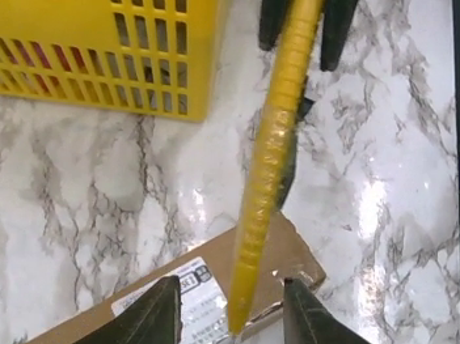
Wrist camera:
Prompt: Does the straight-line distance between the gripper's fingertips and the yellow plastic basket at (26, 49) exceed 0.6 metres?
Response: no

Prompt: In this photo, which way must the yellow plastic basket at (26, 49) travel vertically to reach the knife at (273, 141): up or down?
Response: down

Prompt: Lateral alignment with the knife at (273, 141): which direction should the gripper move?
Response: right

